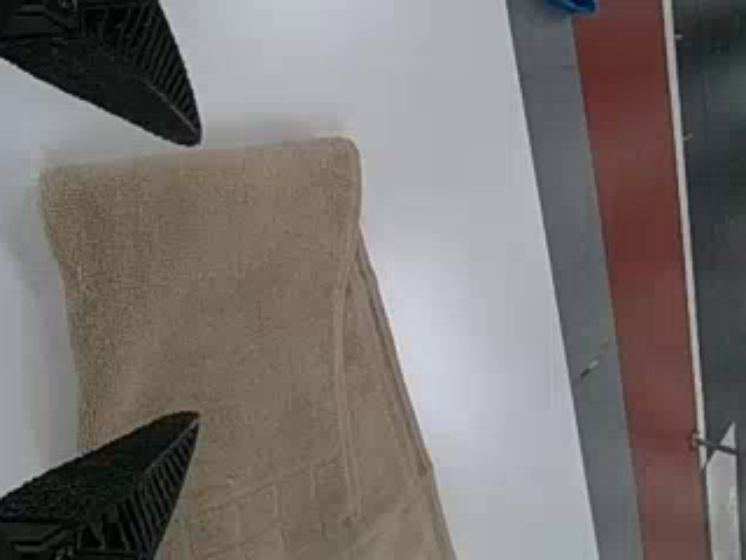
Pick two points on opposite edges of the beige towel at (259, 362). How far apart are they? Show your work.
Actual span ~ 20.7 cm
Edges: (83, 392), (391, 341)
Span in the image = sqrt((391 - 83)**2 + (392 - 341)**2) = 312 px
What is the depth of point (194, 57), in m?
0.295
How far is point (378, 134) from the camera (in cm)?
38.7
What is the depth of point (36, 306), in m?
0.254
